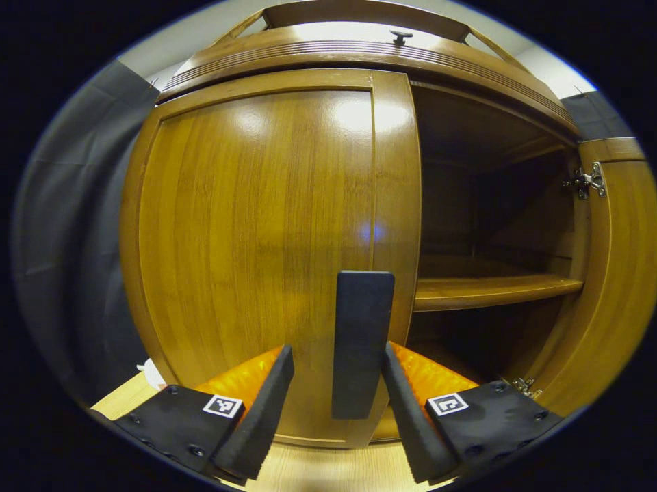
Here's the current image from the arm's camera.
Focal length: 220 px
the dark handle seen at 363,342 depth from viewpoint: 0.110 m
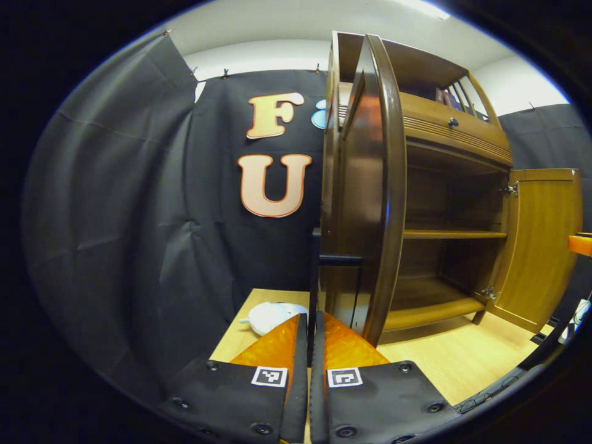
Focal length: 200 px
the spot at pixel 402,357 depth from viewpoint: 0.339 m
